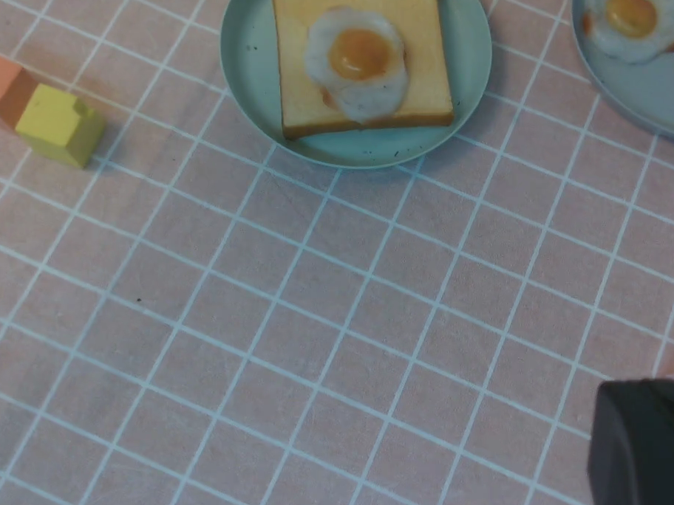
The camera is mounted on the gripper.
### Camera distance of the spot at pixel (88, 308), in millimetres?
about 430 millimetres

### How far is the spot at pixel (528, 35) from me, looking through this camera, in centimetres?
about 49.5 centimetres

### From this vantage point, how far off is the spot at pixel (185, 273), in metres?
about 0.437 metres

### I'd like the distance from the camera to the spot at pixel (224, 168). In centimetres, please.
about 45.9 centimetres

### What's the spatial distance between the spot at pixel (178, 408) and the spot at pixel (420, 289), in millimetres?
about 169 millimetres

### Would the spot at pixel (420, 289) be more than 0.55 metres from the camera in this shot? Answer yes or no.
no

